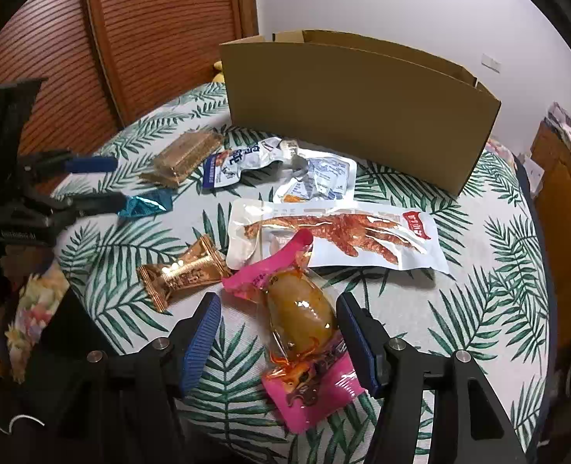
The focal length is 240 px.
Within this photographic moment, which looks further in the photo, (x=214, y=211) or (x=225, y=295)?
(x=214, y=211)

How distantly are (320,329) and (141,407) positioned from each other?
9.1 cm

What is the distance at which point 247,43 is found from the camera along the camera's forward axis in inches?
7.80

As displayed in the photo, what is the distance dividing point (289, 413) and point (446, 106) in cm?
26.0

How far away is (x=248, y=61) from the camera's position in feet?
0.715

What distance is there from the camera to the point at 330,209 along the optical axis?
186 millimetres

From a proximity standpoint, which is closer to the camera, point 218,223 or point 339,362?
point 339,362

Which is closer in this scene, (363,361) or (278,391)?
(363,361)

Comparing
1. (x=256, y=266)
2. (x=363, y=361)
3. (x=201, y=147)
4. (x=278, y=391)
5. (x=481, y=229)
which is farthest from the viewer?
(x=201, y=147)

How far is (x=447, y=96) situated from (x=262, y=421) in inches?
11.04

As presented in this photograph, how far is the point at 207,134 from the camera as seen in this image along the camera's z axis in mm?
258

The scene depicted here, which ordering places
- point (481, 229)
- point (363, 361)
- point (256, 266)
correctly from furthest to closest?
point (481, 229) > point (256, 266) > point (363, 361)

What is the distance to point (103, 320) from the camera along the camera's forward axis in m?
0.139

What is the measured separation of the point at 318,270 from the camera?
0.558 feet

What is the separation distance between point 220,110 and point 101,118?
586mm

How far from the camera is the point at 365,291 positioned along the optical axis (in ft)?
0.519

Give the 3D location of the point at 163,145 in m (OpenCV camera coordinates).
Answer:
(-0.173, -0.123, 0.292)

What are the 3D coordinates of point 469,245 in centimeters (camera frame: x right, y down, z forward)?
(17.5, 1.2, 17.7)

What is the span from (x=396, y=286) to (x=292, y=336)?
0.297 feet

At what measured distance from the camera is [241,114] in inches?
11.35

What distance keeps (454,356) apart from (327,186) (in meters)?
0.169

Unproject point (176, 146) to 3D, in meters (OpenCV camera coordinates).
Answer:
(-0.127, -0.100, 0.245)

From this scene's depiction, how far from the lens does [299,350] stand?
4.44 inches
